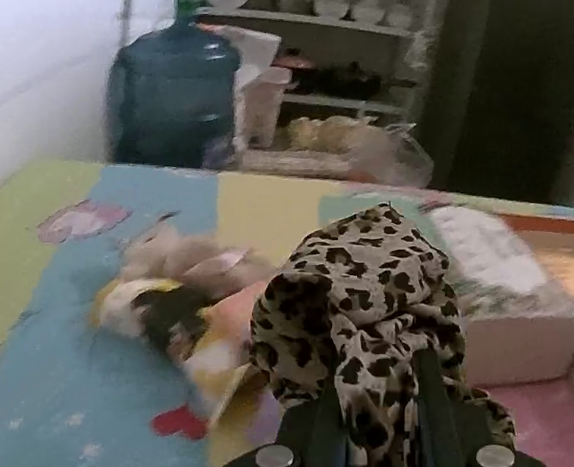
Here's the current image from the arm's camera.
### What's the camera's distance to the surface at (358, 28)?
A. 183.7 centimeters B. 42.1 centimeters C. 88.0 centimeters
A

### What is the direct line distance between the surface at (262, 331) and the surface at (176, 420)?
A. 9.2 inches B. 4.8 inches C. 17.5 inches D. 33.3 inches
B

